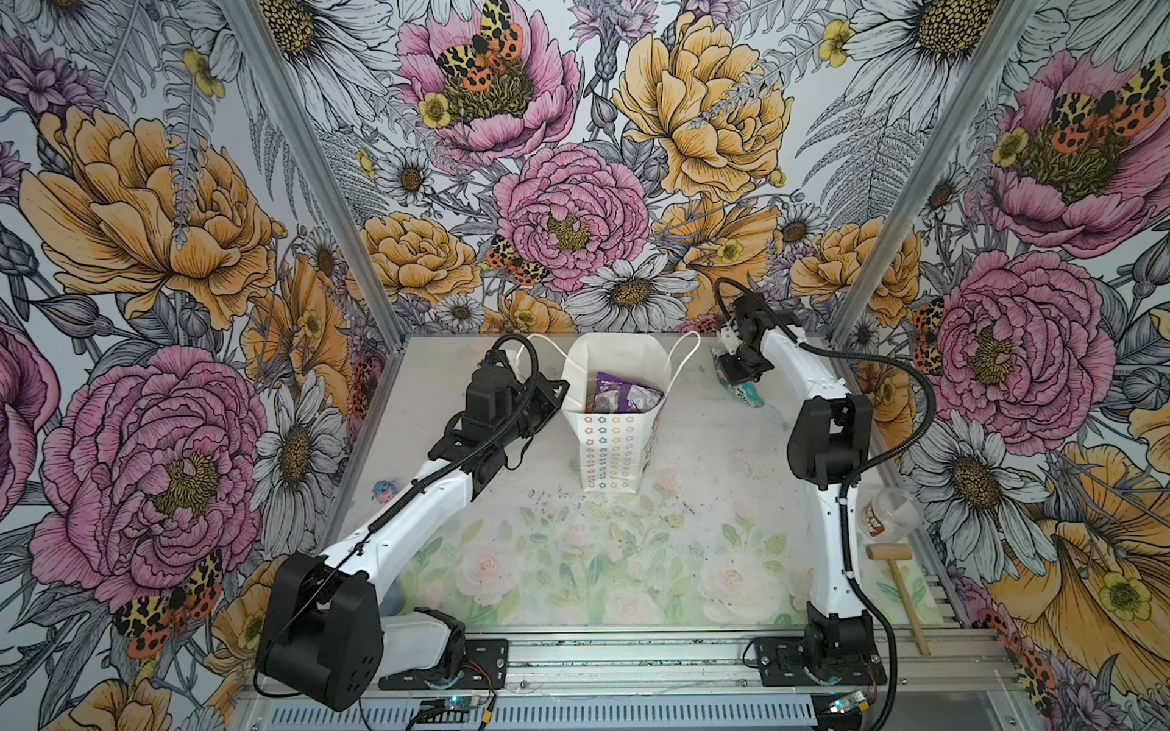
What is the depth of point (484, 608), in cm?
81.3
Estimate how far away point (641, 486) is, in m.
0.959
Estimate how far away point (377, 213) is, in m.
1.003
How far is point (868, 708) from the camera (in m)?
0.718
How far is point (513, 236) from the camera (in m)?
1.051
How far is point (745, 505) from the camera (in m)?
0.953
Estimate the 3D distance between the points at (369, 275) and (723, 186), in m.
0.826
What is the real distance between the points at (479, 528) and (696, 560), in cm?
42.1
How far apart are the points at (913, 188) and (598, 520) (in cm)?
92.6
